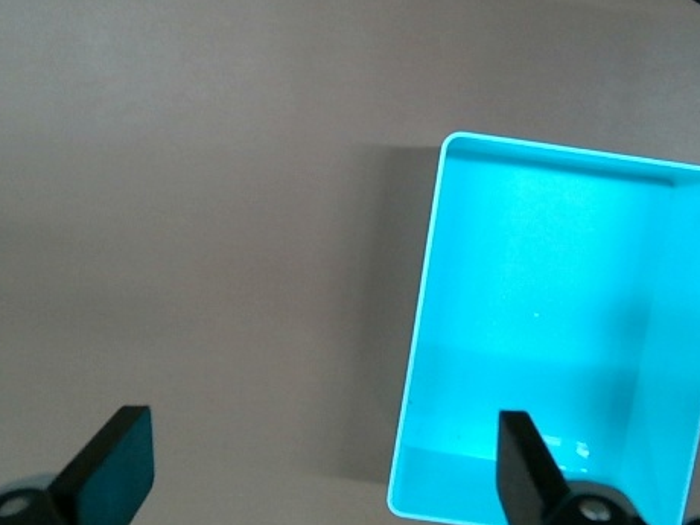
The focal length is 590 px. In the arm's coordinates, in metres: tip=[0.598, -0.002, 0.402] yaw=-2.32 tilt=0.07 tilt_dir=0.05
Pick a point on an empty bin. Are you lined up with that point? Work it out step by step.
Empty bin: pixel (563, 280)
Going straight down, the gripper lands at: (376, 243)
Error right in the picture ≈ 0.175 m
Error up in the picture ≈ -0.037 m
Picture right, in the arm's axes = (cos(yaw), sin(yaw)) = (cos(-2.32), sin(-2.32)) = (-0.681, -0.732)
Picture up, in the arm's axes = (-sin(yaw), cos(yaw)) = (0.732, -0.681)
Move = error right * picture right + error up * picture up = 0.175 * (-0.681, -0.732) + (-0.037) * (0.732, -0.681) = (-0.146, -0.103) m
Target = tip + move = (0.598, -0.002) + (-0.146, -0.103) = (0.452, -0.105) m
Length of the move = sqrt((-0.146)^2 + (-0.103)^2) = 0.179 m
Lined up (within 0.02 m)? 0.179 >= 0.02, so no
